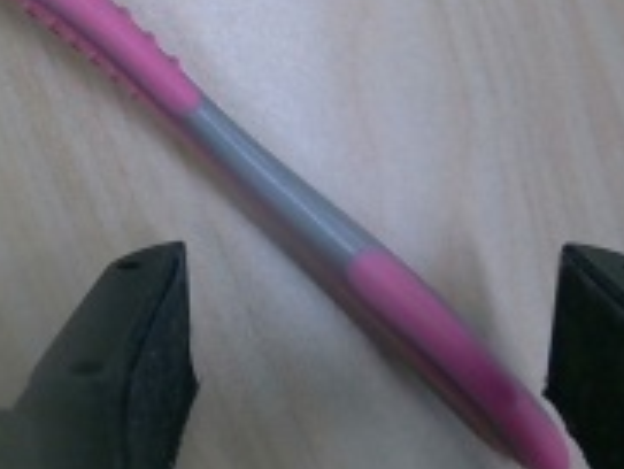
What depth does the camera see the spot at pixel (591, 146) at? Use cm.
Somewhere near 12.8cm.
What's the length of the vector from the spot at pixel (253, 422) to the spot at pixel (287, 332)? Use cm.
Just about 1.5cm.
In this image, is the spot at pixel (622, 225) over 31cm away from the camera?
No.
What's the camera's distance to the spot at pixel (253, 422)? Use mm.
Around 116mm.
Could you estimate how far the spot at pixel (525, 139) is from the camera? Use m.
Maybe 0.126m.
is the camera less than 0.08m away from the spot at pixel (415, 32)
No.
